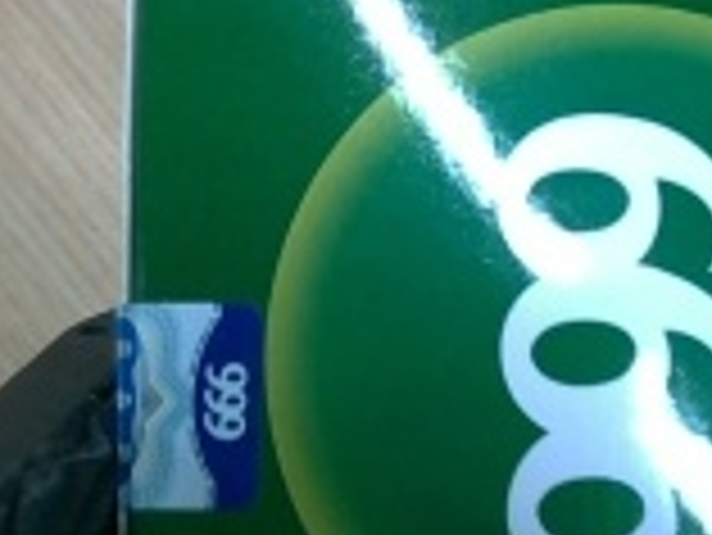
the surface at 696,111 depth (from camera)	7.3 cm
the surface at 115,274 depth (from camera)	15.6 cm
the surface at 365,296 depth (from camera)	7.4 cm
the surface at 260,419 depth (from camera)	7.4 cm
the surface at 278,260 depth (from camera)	7.5 cm
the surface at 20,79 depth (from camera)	16.2 cm
